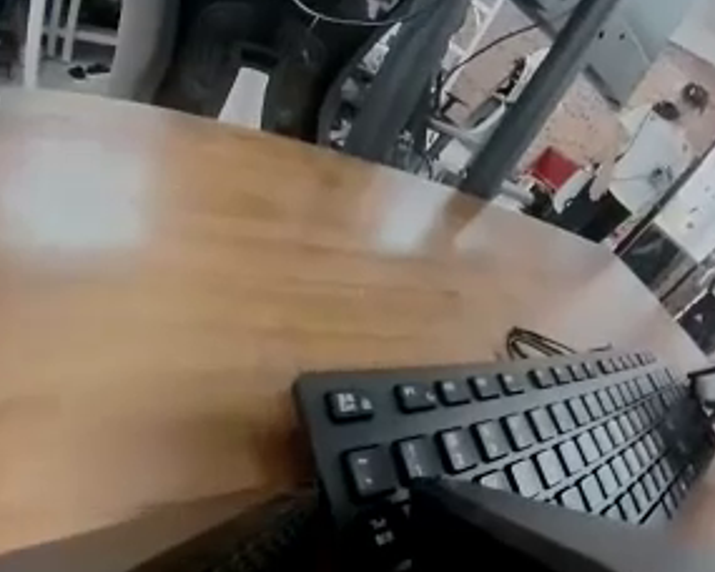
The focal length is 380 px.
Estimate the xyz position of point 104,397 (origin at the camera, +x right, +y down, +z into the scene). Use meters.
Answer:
(-0.084, 0.036, 0.110)

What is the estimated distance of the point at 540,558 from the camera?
0.050 meters

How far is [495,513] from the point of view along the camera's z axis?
6.7 cm

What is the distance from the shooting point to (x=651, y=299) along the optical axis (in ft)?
2.048

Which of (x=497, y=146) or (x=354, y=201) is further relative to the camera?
(x=497, y=146)

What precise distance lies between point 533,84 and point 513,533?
520 mm

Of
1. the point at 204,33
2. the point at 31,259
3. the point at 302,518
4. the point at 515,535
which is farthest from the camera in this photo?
the point at 204,33

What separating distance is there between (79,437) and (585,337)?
389 millimetres

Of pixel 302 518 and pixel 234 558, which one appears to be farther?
pixel 302 518

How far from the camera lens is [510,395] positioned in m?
0.140

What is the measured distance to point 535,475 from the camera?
0.120m

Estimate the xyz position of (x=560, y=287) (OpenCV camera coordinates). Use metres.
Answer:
(0.229, 0.000, 0.394)

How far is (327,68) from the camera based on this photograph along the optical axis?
31.41 inches

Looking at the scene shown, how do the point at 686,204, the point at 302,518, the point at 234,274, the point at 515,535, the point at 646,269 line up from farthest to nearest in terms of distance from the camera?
the point at 646,269 → the point at 686,204 → the point at 234,274 → the point at 302,518 → the point at 515,535

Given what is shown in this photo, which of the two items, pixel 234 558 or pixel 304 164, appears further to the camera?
pixel 304 164

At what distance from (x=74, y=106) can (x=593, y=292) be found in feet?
1.897

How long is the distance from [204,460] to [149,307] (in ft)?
0.225

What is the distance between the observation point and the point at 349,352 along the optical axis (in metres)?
0.178

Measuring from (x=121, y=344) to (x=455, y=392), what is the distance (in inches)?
4.96

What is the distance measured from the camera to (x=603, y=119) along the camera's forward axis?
2987 mm

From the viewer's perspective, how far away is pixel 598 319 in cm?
38.5

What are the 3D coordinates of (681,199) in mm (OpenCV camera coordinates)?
(1270, -358, 1198)
